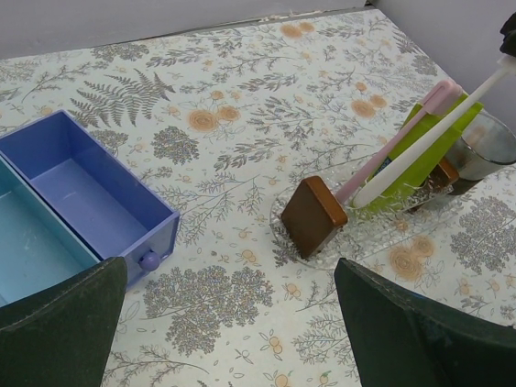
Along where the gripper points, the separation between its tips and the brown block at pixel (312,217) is 15.5 cm.
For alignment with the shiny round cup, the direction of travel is right.
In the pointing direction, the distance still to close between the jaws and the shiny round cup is 27.0 cm.
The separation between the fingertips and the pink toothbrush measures 25.4 cm.
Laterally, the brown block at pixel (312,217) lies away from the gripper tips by 7.8 cm right.
